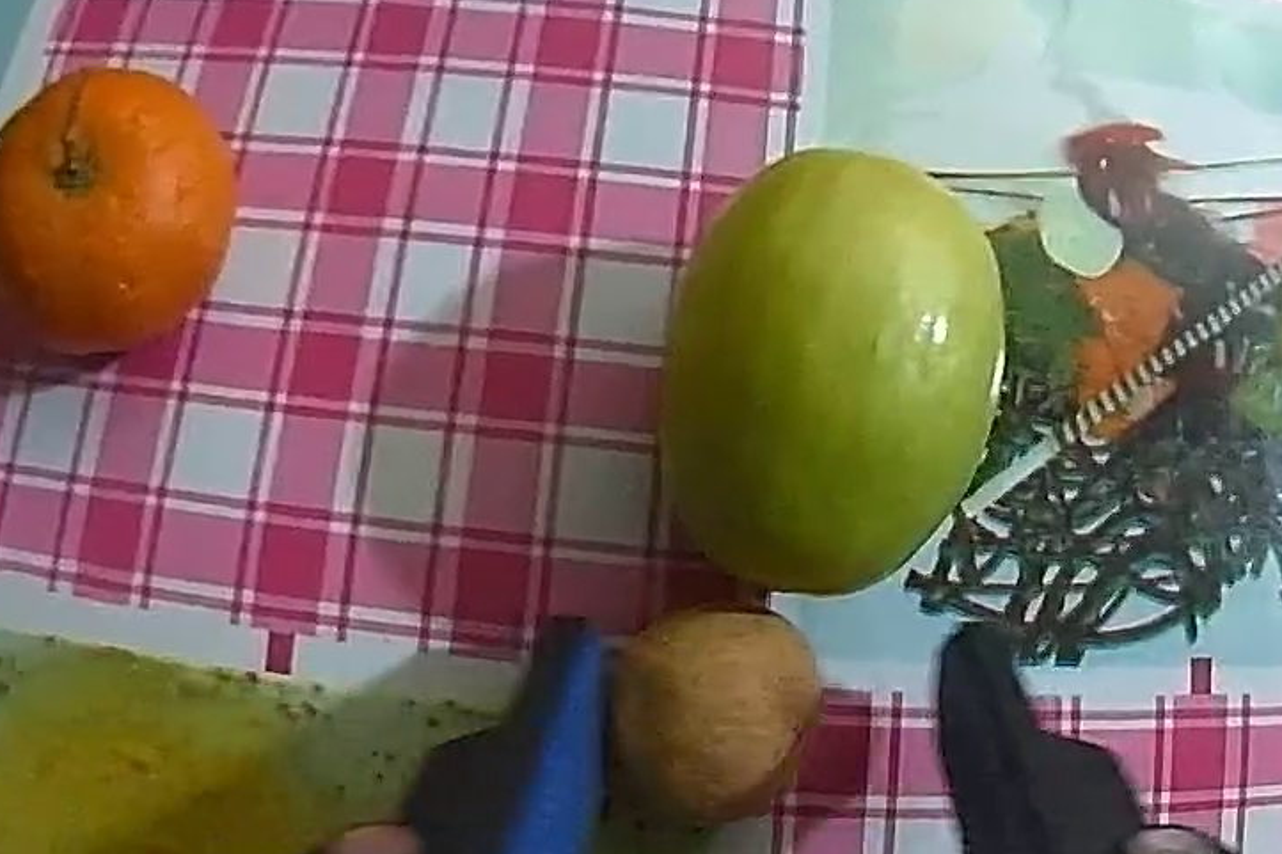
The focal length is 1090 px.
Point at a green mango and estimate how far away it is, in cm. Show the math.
Location: (833, 366)
Edges: (805, 593), (859, 152)
Size in the image = sqrt((859 - 805)^2 + (593 - 152)^2) = 444 px
Physical size ≈ 4.8 cm
Distance = focal length * physical size / size in the image = 1090 * 4.8 / 444 = 11.8 cm
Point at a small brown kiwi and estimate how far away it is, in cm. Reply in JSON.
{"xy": [712, 712], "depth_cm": 11.1}
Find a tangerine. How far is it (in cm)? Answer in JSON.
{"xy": [102, 206], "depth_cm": 11.1}
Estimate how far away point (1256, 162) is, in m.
0.17
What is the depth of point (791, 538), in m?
0.11
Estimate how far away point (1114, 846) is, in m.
0.08
